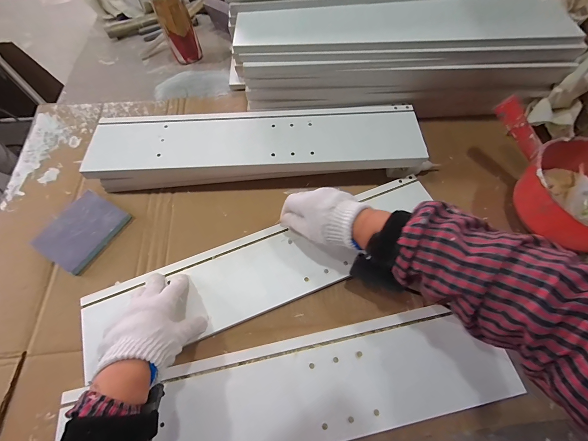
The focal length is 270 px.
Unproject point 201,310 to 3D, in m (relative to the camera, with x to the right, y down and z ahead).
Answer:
(-0.129, 0.126, 0.385)

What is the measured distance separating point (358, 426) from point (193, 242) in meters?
0.34

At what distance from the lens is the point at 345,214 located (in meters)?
0.34

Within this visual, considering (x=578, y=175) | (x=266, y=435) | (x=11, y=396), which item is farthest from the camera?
(x=578, y=175)

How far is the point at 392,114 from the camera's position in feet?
1.57

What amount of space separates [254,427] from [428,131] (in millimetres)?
563

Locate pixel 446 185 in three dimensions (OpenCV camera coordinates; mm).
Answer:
(277, -63, 497)

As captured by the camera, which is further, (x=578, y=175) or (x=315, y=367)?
(x=578, y=175)

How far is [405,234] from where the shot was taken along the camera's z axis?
0.967 feet

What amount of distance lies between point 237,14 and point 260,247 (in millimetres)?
411

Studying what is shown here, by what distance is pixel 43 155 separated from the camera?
1.779 ft

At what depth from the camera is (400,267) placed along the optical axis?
30.3cm

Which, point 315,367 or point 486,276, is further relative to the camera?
point 315,367

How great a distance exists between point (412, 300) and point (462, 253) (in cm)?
15.0

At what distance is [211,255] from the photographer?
42.8 centimetres

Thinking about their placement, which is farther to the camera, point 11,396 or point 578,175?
point 578,175

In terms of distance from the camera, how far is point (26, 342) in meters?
0.39

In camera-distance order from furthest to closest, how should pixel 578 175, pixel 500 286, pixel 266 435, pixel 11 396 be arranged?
pixel 578 175 > pixel 11 396 > pixel 266 435 > pixel 500 286

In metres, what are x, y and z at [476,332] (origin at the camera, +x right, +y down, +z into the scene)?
(0.194, 0.119, 0.292)

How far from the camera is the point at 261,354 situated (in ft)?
1.19

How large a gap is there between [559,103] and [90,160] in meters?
0.84

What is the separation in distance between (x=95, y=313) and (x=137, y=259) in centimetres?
9.2

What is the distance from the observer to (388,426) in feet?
1.05
